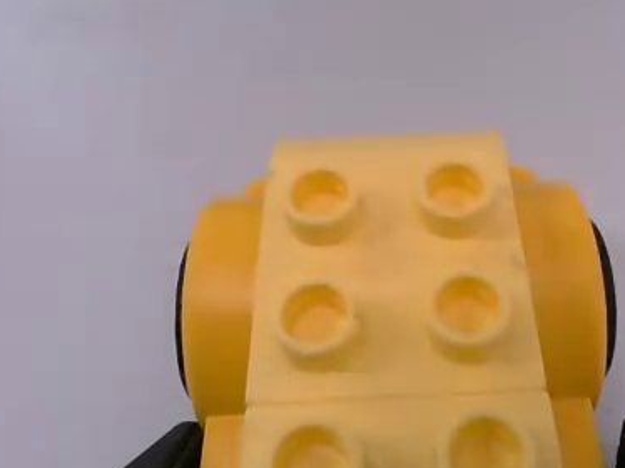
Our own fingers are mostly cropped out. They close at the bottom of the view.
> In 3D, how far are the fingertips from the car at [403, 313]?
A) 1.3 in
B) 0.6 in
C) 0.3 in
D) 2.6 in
A)
